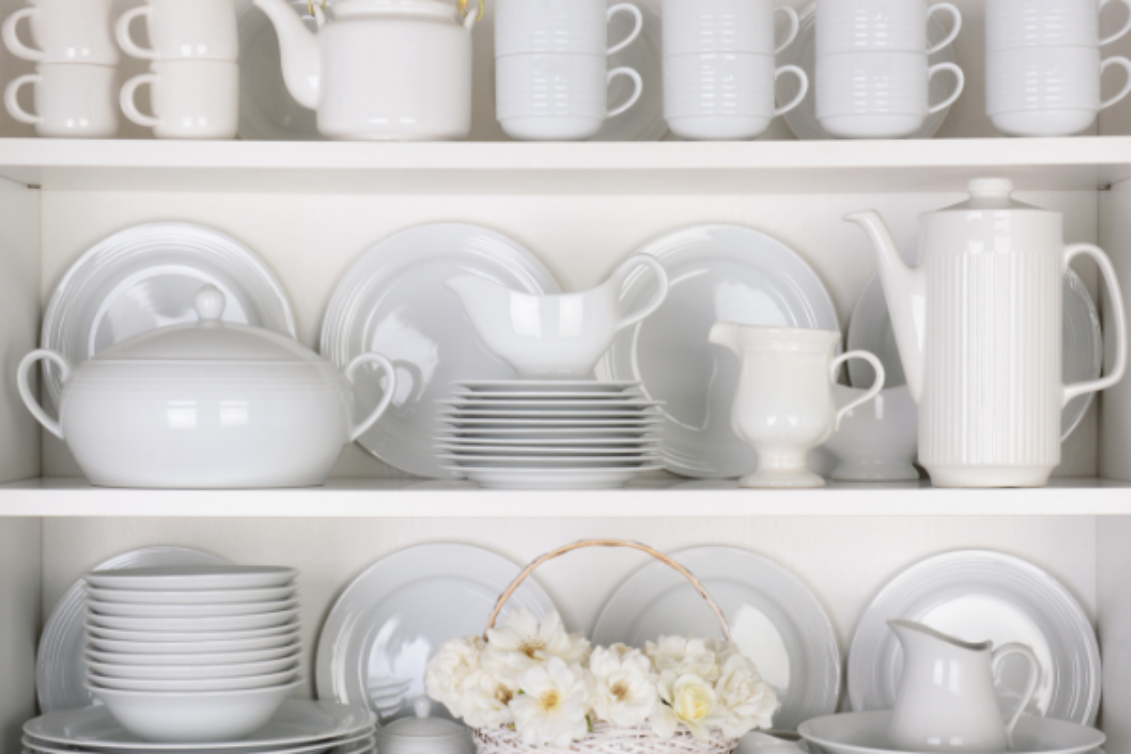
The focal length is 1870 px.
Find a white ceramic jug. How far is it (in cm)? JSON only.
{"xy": [990, 334], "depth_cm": 165.5}
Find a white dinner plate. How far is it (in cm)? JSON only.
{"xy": [688, 323], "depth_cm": 189.5}
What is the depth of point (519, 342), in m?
1.701
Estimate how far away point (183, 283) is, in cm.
188.7
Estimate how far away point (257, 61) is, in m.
1.879
